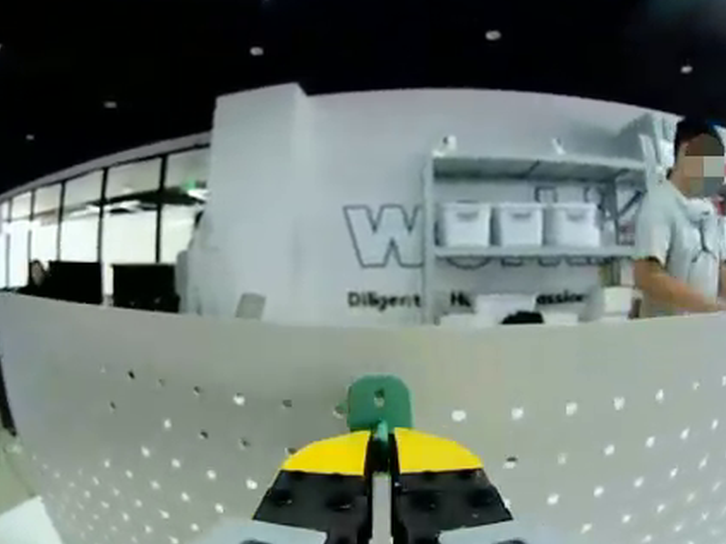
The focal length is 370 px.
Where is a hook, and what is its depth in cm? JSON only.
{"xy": [378, 402], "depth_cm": 13.3}
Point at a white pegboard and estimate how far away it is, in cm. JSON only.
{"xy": [596, 438], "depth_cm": 13.4}
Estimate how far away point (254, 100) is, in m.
2.568
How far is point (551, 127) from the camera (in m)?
2.490
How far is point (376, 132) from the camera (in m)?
2.671
